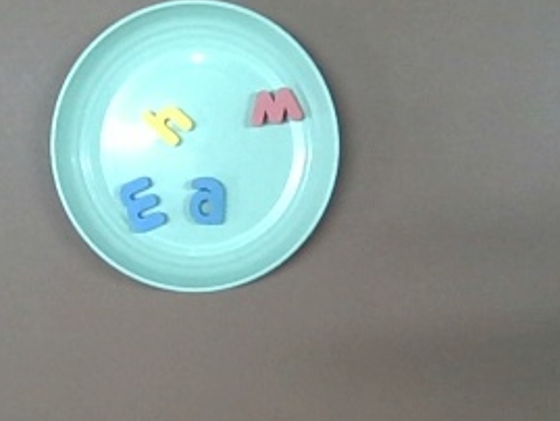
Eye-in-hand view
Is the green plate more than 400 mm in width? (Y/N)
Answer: N.
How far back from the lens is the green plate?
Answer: 584 mm.
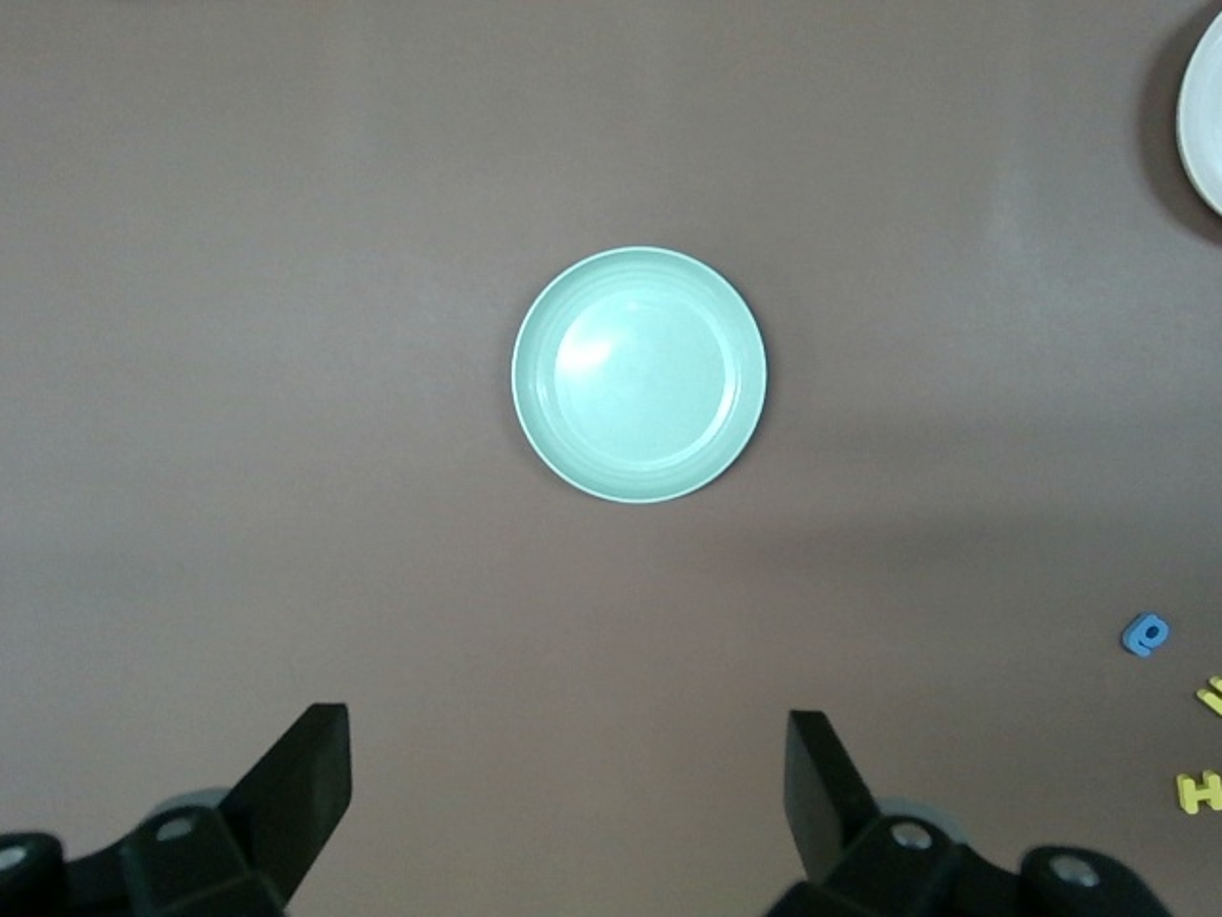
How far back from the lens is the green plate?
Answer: 600 mm.
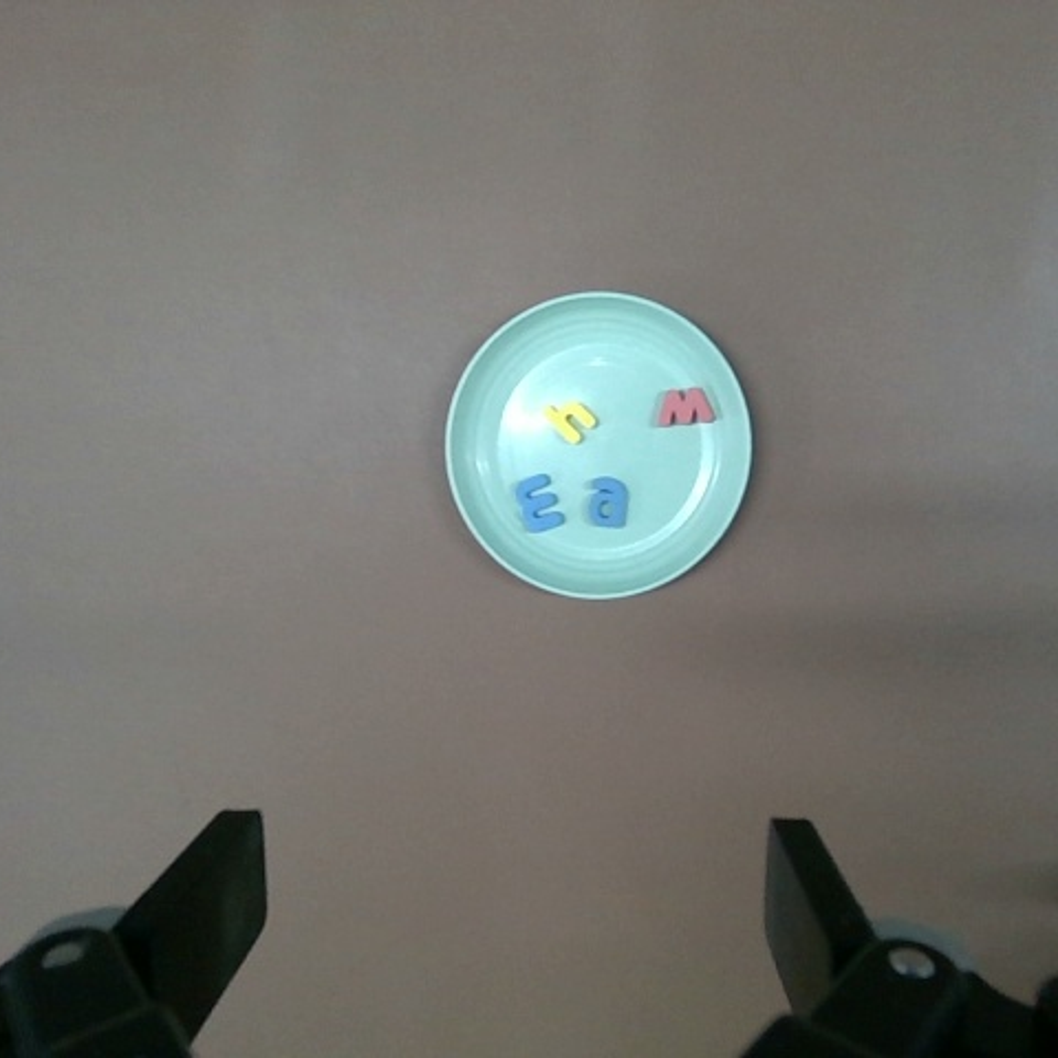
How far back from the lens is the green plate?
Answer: 583 mm.
